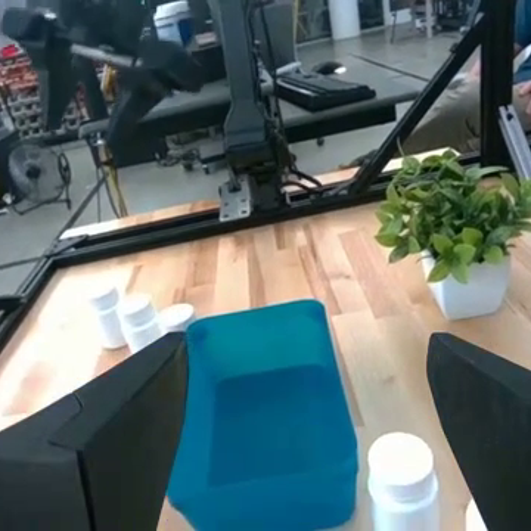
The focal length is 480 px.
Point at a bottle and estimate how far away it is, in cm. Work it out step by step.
Location: (401, 477)
Edges: (368, 483), (436, 480)
Size in the image = √((436 − 368)² + (483 − 480)²) = 68 px
Physical size ≈ 3.6 cm
Depth = focal length × physical size ÷ size in the image = 480 × 3.6 ÷ 68 = 25.4 cm
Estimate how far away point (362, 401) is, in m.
0.408
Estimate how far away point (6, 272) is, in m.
2.629
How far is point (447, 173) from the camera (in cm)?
41.2
